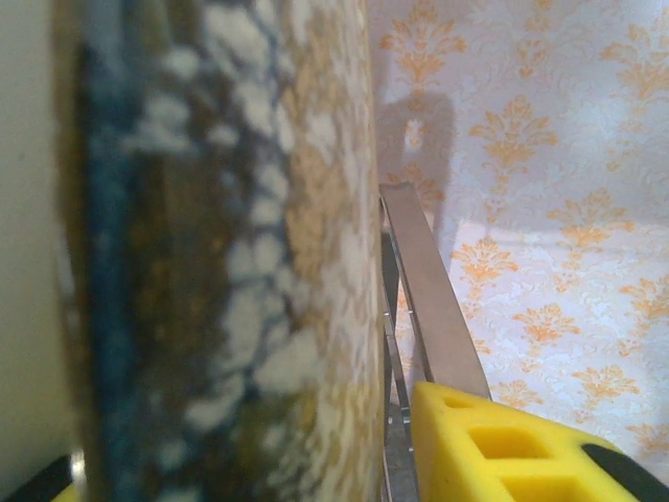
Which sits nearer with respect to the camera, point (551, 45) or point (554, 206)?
point (551, 45)

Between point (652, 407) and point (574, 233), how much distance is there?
8.90 inches

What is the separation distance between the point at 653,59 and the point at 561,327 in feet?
0.791

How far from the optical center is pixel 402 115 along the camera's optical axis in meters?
0.320

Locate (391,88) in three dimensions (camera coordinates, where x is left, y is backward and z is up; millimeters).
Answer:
(-40, -310, 121)

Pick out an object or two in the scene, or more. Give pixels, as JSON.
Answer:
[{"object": "rearmost speckled plate", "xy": [209, 260]}]

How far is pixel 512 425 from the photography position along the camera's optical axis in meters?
0.071

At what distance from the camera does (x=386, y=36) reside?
0.946 ft

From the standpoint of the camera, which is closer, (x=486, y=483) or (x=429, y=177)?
(x=486, y=483)

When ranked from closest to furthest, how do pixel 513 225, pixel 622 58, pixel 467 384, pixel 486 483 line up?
pixel 486 483 → pixel 467 384 → pixel 622 58 → pixel 513 225

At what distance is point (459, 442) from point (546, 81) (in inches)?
10.79

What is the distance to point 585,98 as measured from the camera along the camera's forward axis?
0.870ft

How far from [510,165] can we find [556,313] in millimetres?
159

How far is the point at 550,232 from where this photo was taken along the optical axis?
333mm

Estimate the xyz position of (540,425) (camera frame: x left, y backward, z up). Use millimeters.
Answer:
(-35, -70, -31)

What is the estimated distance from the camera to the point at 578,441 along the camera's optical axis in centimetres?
6.5

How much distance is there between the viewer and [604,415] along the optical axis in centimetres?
43.7

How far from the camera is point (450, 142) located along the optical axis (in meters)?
0.319
